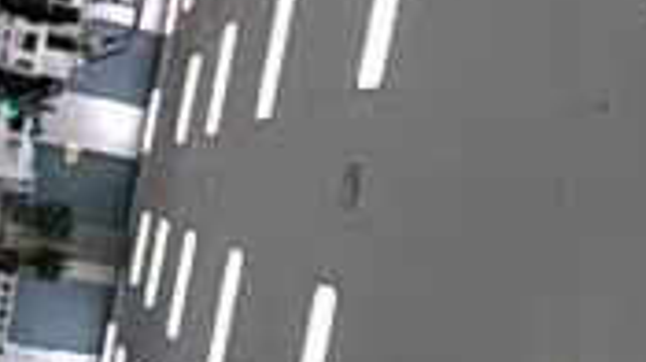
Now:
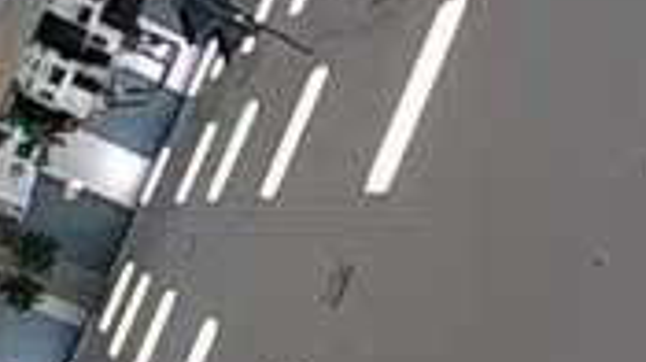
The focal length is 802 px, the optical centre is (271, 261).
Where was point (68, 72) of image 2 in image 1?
[40, 35]
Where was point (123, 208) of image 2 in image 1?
[127, 160]
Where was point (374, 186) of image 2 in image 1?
[366, 82]
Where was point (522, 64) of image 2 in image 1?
out of view
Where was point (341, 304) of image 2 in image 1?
[357, 207]
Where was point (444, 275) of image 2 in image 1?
[452, 155]
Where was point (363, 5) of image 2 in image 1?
out of view
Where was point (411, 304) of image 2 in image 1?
[425, 192]
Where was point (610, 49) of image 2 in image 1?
out of view
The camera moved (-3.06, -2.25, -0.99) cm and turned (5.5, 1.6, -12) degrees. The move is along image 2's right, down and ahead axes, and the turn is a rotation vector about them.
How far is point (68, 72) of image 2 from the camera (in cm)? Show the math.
Match in image 1: (40, 35)
Lens distortion: small
With the camera's turn undone = (40, 35) rotated by (-5.5, -1.6, 12) degrees = (65, 70)
Shift in x = 65 - 68 = -3 px, too small to triangulate
Estimated depth ~ 921.8 cm
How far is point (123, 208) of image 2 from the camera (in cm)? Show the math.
Match in image 1: (127, 160)
Lens distortion: small
With the camera's turn undone = (127, 160) rotated by (-5.5, -1.6, 12) degrees = (121, 207)
Shift in x = 121 - 123 = -2 px, too small to triangulate
Estimated depth ~ 1255.9 cm
